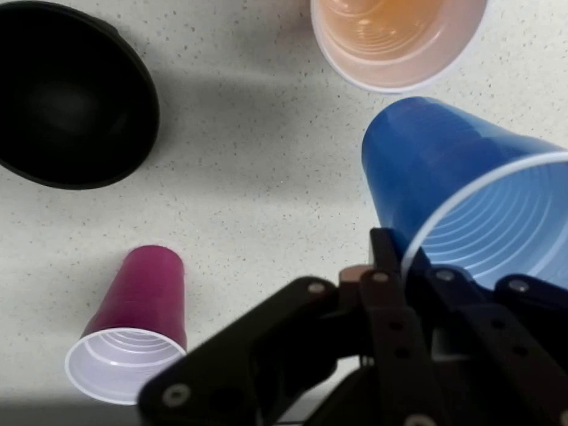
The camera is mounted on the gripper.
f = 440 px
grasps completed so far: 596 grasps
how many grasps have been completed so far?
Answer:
596 grasps have been completed so far.
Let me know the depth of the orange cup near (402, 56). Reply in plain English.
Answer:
Its depth is about 26.2 centimetres.
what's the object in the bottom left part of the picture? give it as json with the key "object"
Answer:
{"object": "purple cup"}
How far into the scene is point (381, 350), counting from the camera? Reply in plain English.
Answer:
8.7 centimetres, roughly.
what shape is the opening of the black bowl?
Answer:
the opening of the black bowl is round.
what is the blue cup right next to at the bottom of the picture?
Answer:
the blue cup is right next to the black gripper.
